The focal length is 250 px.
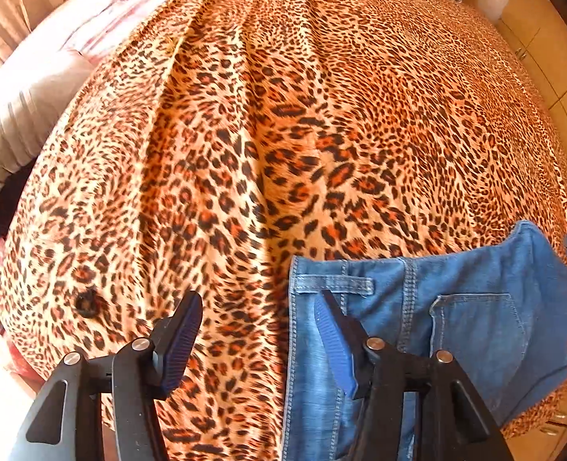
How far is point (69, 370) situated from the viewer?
0.046 m

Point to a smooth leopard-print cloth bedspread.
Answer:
[310, 136]

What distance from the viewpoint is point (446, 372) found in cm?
5.7

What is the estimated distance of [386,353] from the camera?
7.0cm

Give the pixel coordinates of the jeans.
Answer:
[472, 322]

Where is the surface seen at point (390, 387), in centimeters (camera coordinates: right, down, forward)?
(3.2, 4.4, 5.5)

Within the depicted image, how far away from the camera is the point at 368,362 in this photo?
0.229 ft

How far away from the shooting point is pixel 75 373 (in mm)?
46

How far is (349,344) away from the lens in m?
0.078

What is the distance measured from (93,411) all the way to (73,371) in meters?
0.014

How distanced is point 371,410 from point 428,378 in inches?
1.06

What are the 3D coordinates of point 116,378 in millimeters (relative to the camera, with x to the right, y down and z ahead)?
(-47, 43, 49)

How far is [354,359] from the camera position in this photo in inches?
2.80

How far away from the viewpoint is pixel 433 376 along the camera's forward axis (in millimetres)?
58
